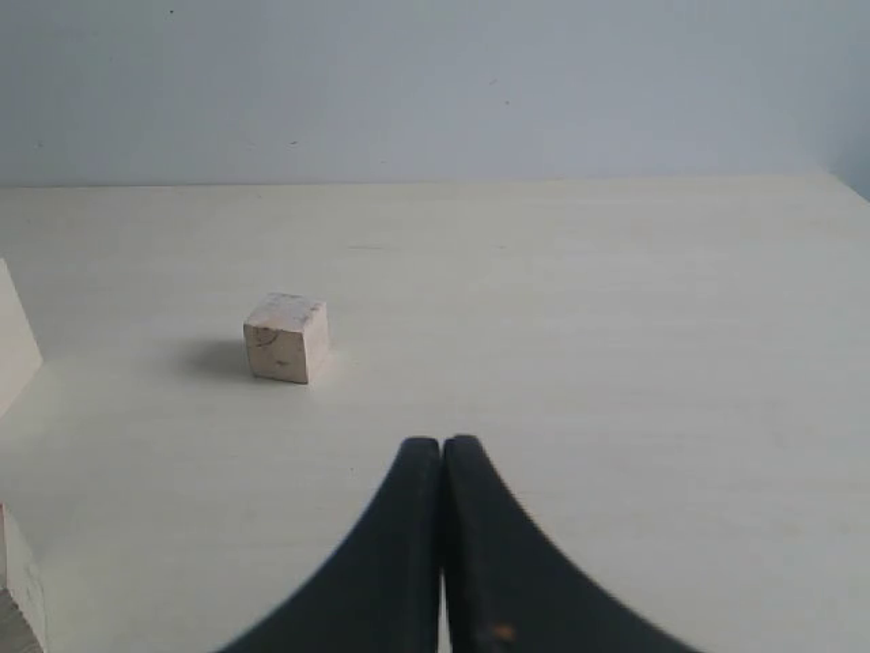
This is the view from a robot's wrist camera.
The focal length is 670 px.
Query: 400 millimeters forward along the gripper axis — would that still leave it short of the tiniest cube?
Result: nope
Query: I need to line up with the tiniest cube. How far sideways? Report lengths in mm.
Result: My estimate is 87 millimeters left.
